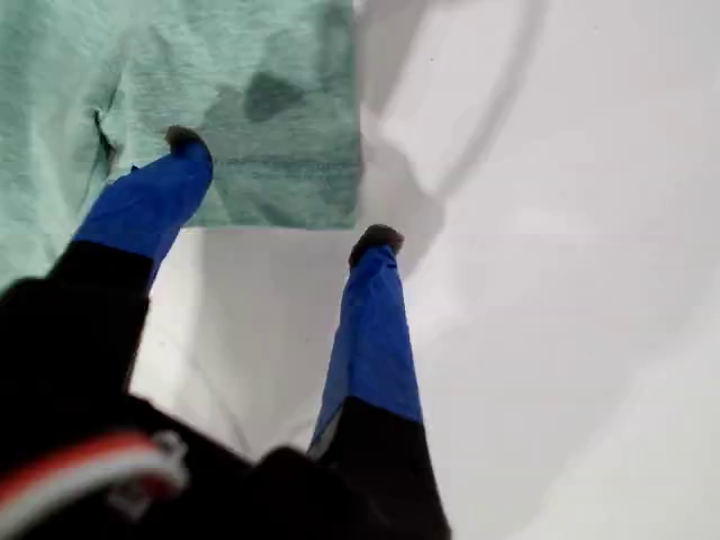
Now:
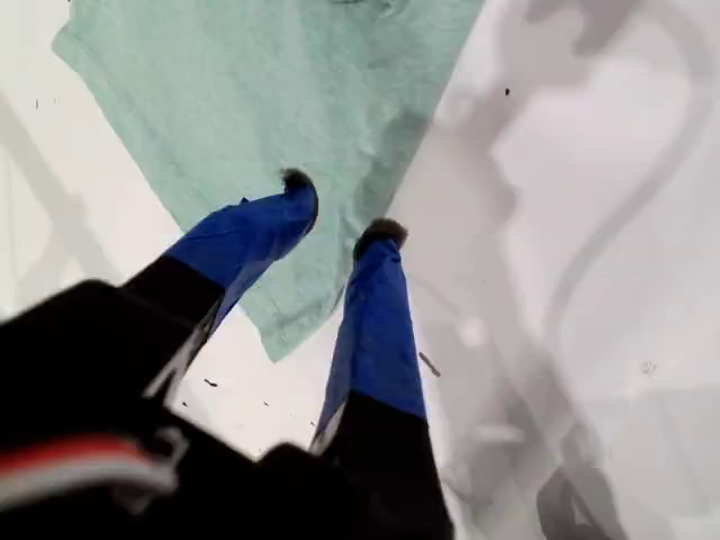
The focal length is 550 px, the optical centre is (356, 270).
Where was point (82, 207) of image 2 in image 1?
out of view
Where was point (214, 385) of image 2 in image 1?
out of view
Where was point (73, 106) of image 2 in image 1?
out of view
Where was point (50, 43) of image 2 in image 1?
out of view
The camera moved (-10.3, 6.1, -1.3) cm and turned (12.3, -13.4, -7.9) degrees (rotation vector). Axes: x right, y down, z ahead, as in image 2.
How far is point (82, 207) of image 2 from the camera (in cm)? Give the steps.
In image 1: out of view, so can't triangulate
Depth by eye ≈ 40.5 cm
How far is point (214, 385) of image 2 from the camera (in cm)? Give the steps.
In image 1: out of view, so can't triangulate
Depth by eye ≈ 38.2 cm
